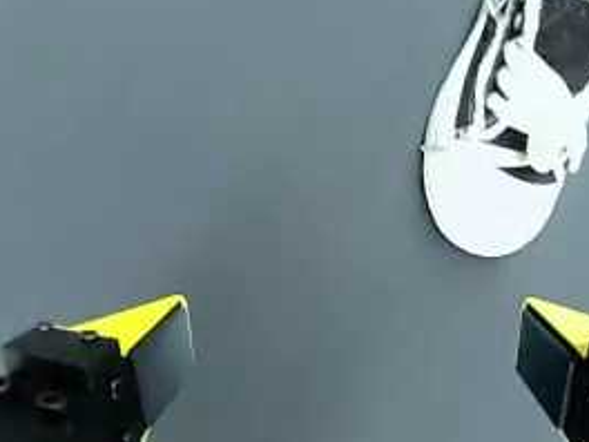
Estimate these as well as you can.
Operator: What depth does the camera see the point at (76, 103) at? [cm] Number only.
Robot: 33
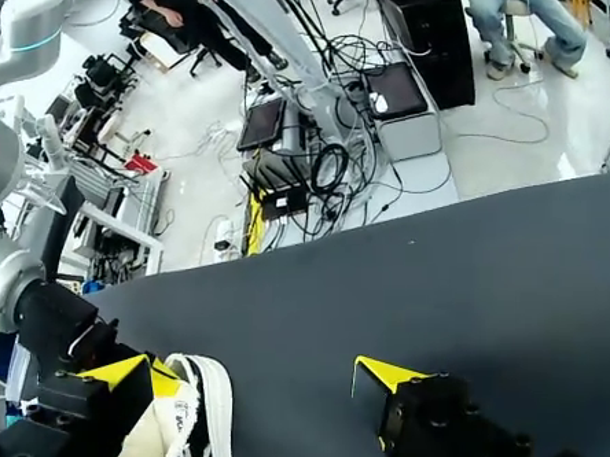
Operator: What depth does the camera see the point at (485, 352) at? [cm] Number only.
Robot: 19
